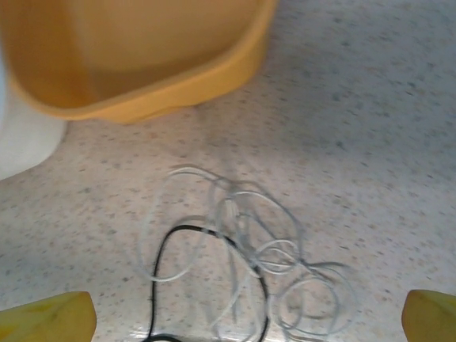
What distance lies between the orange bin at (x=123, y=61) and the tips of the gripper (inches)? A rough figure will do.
8 inches

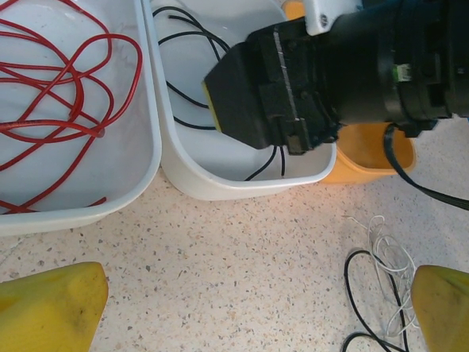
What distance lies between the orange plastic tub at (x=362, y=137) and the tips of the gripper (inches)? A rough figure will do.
15 inches

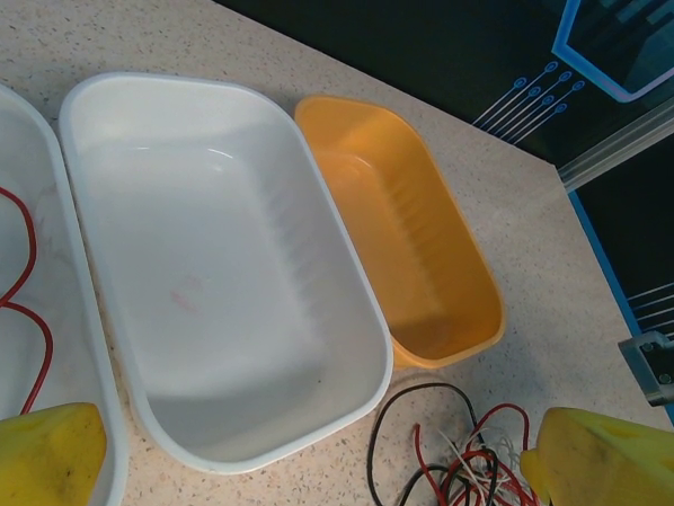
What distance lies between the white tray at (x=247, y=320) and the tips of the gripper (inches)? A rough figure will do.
9 inches

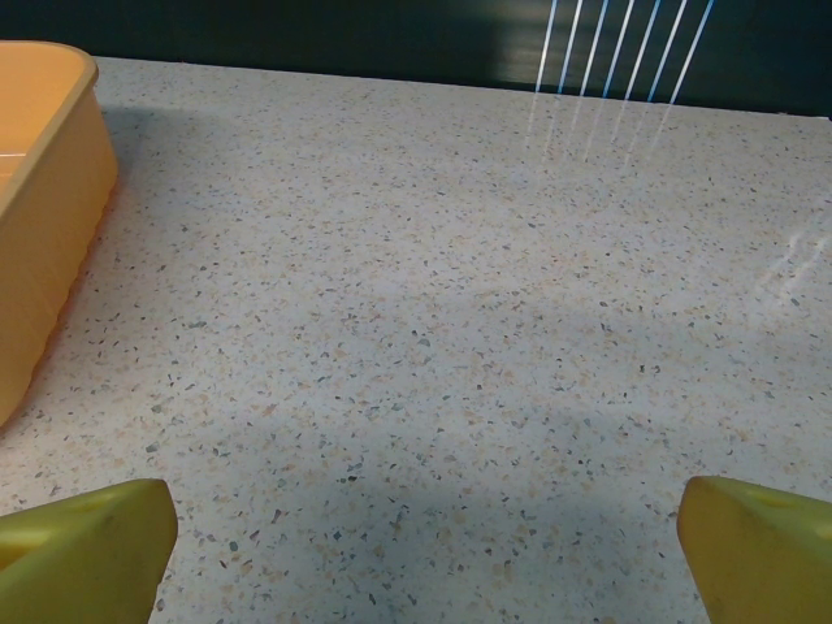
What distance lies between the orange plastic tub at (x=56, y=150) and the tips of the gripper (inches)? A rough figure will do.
9 inches

